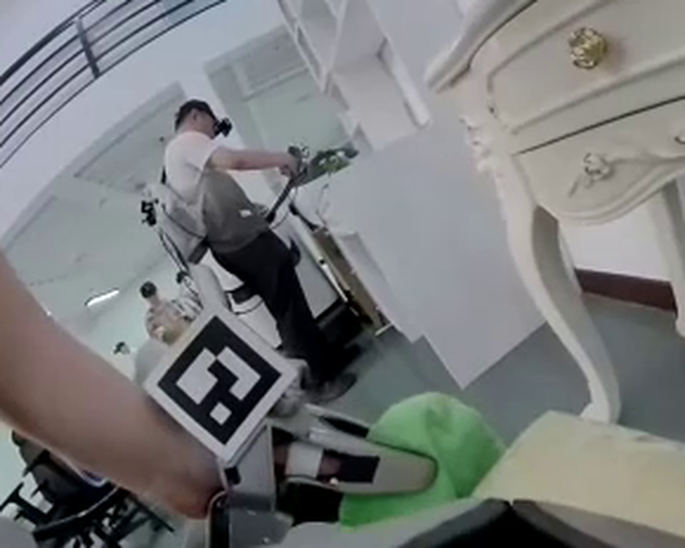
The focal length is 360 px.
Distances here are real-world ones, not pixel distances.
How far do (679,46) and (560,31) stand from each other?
10.4cm

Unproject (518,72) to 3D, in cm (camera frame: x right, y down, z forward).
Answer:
(15.2, -20.6, 30.4)

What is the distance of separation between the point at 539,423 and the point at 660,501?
12.8cm

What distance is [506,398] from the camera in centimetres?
93.0

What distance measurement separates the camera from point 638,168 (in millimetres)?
232

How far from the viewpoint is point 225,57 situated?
10.105 ft

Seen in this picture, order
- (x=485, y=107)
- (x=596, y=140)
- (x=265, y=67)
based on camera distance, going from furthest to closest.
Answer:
1. (x=265, y=67)
2. (x=485, y=107)
3. (x=596, y=140)

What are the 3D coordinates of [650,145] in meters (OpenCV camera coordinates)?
(0.232, -0.118, 0.209)

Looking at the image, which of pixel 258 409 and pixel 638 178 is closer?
pixel 258 409

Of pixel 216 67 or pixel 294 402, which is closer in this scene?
pixel 294 402

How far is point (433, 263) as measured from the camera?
1065 millimetres

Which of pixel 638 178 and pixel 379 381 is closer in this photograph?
pixel 638 178

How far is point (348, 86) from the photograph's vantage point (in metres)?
1.678

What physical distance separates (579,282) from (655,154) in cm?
107.1

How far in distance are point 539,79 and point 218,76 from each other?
3637mm

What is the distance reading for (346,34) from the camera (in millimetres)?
1340

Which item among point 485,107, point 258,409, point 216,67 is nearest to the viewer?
point 258,409

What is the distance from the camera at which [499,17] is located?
286mm

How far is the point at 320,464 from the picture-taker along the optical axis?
218 mm

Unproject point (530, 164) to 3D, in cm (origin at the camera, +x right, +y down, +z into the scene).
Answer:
(20.7, -13.7, 37.4)

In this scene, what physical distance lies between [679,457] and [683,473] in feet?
0.047

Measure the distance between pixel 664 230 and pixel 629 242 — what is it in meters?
0.286

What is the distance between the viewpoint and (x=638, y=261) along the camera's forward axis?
76.5cm
